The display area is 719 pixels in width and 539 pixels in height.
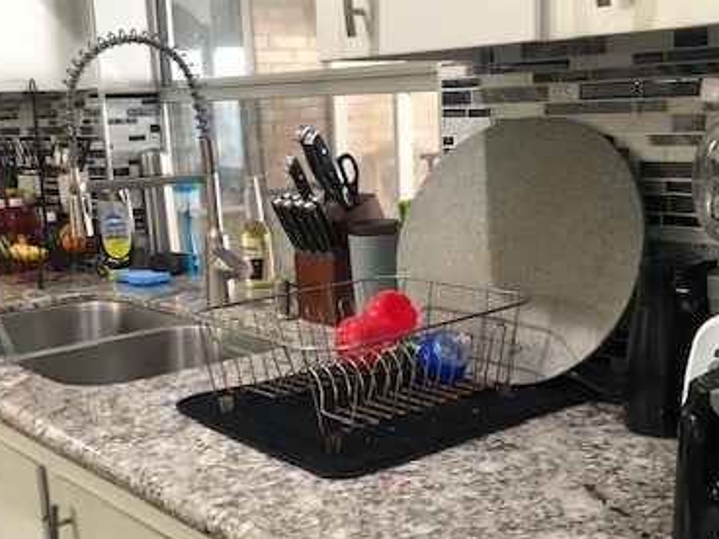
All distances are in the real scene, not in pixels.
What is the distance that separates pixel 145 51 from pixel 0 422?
5.12ft

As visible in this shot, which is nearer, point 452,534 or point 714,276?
point 452,534

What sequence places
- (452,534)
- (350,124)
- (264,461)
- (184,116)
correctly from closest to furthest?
(452,534)
(264,461)
(350,124)
(184,116)

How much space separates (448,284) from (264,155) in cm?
114

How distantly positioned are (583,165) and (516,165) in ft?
0.40

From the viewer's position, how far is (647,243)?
1.52m

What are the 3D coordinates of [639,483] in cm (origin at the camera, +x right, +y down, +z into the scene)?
(32, 25, 118)

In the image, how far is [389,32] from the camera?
1.37 meters

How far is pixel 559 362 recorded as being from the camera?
61.0 inches

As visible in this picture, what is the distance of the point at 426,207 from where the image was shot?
5.82 ft

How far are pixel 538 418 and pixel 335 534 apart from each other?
0.45m

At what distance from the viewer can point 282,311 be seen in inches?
85.2

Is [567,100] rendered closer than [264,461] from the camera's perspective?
No

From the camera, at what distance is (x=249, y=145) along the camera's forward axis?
2774mm

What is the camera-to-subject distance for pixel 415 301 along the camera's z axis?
69.7 inches

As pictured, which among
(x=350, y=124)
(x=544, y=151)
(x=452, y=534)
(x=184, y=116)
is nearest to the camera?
(x=452, y=534)

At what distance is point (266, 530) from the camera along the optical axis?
1.09 m

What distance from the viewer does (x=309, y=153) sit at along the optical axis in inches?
79.4

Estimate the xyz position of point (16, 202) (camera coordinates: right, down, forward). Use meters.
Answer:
(-0.94, -0.18, 2.91)

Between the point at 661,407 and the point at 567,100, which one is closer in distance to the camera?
the point at 661,407

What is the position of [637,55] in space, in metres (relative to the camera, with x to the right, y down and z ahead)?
(0.40, -0.30, 1.51)

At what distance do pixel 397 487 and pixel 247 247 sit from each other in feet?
3.98

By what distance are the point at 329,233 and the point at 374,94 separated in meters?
0.48
